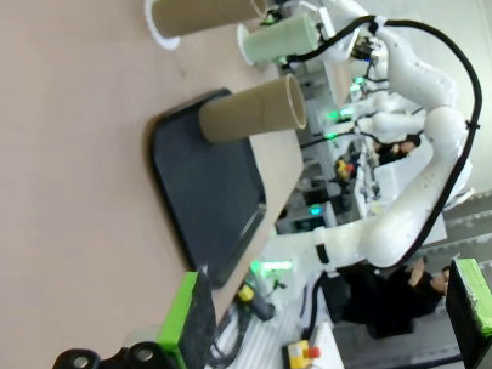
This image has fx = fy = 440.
- Quick one: is the tall tan cup at (269,107) under 0.038 metres wide?
= no
- From where this photo was taken, how far away is the tall tan cup at (269,107)? [meters] Leave out the unit.
= 0.663
- wondering how long the tall tan cup at (269,107) is
[meters] Leave out the unit.
= 0.170
